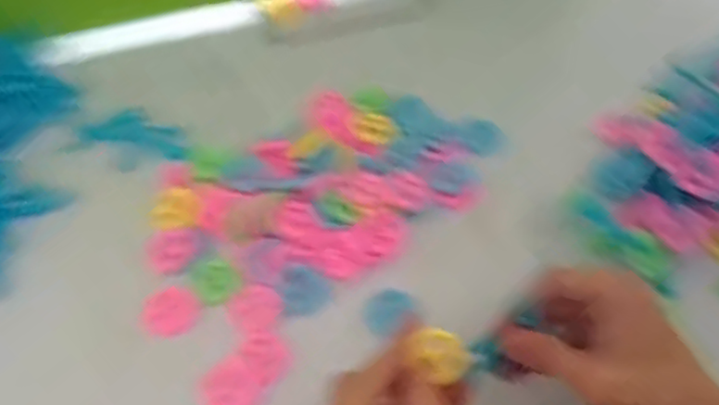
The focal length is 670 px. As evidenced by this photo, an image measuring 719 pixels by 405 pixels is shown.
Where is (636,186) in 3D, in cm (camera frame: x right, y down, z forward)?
(18.6, -1.1, 45.2)

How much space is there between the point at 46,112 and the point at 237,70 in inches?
5.48

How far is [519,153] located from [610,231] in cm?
8.1

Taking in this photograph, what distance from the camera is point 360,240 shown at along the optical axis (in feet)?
1.420

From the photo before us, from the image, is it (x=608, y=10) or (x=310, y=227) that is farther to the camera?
(x=608, y=10)

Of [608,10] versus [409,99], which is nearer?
[409,99]

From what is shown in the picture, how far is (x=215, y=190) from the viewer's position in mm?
447

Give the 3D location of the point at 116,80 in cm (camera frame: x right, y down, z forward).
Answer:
(-18.3, -9.2, 49.9)

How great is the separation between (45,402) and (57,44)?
25.8 cm

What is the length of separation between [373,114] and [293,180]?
84 millimetres

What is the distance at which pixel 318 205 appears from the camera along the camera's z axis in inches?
17.26

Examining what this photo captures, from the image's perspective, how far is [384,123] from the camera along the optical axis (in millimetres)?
483

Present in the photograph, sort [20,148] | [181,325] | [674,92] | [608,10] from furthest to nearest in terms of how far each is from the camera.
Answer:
[608,10]
[674,92]
[20,148]
[181,325]

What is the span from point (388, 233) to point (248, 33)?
212 mm

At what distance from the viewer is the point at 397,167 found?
46.9 centimetres

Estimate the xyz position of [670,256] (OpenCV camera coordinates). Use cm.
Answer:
(19.7, 3.4, 42.9)

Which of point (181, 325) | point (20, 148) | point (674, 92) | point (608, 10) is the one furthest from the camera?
point (608, 10)

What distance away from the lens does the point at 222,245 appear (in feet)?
1.409

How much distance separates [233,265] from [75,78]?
19.8cm

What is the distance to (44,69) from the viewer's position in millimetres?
485

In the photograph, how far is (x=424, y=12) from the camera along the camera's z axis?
0.543 m

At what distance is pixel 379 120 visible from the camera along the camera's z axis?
0.485 m

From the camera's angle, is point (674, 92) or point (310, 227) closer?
point (310, 227)
